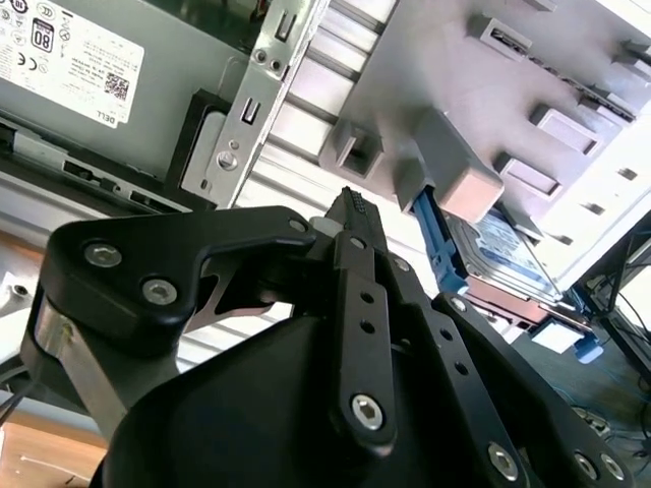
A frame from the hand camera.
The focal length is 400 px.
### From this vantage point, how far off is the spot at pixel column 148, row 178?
Depth: 8.1in.

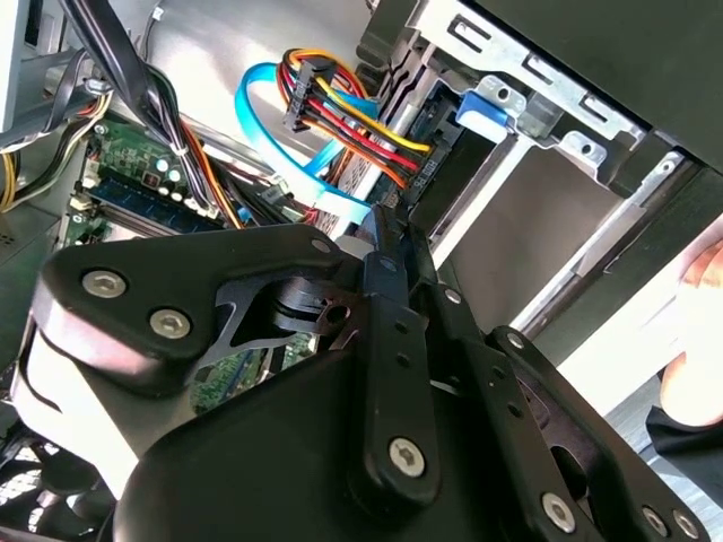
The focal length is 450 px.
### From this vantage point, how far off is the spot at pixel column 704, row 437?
Depth: 22.7in.

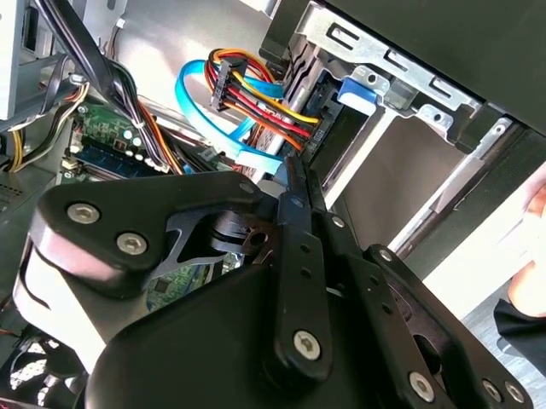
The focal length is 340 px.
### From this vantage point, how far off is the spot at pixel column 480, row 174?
Depth: 5.9in.

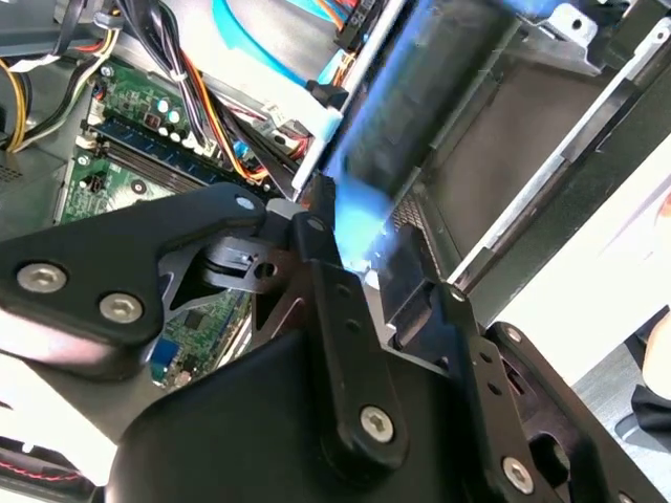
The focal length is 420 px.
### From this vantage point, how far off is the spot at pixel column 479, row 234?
Depth: 8.8in.

